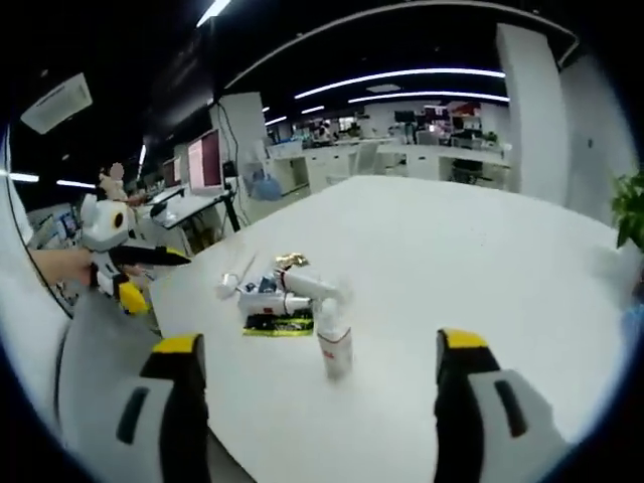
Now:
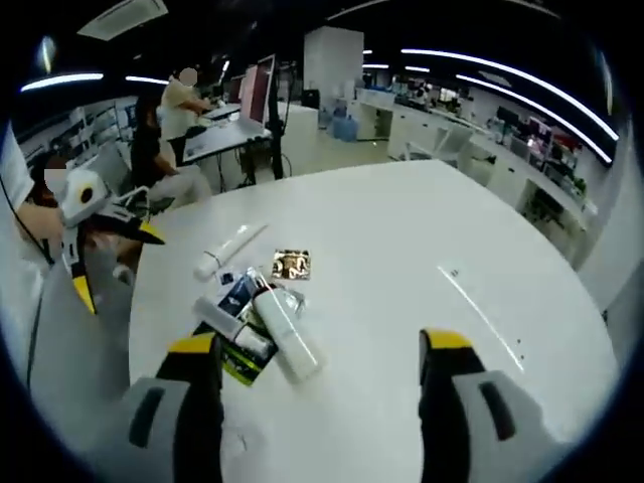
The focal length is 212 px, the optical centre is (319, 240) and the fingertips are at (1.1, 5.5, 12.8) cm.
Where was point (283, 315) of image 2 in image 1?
[313, 282]
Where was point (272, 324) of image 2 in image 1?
[307, 292]
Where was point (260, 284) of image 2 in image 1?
[280, 271]
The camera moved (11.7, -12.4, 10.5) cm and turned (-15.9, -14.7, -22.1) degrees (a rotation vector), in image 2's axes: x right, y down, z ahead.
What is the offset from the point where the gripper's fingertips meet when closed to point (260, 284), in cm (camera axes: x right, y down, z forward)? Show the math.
Same point in image 1: (280, 271)
Lens distortion: small
Without the rotation = (280, 271) rotated by (15.9, 14.7, 22.1) degrees = (336, 207)
Shift in y = 207 - 284 = -77 px
Pixels from centre = 207 - 240 = -33 px
Depth = (focal length * move down - pixels from centre * move ahead) / shift = (212 * (-12.4) - (-33) * 10.5) / (-77) = (-2628.8 - (-346.5)) / (-77) = -2282.3 / (-77) = 29.6 cm
Right of the camera: about -8.7 cm
Down from the camera: about 6.4 cm
From the fingertips = (right, down, depth) - fingertips = (-8.7, 6.4, 29.6) - (1.1, 5.5, 12.8) = (-9.8, 0.9, 16.8) cm
Between the fingers? no
